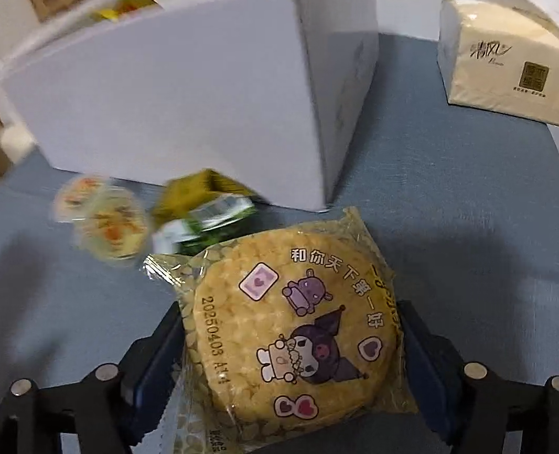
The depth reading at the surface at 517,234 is 146 millimetres.
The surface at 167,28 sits 109 millimetres from the camera.
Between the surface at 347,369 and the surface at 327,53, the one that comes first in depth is the surface at 347,369.
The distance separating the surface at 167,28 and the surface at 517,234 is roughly 204 millimetres.
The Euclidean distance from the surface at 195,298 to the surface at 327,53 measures 114 millimetres.
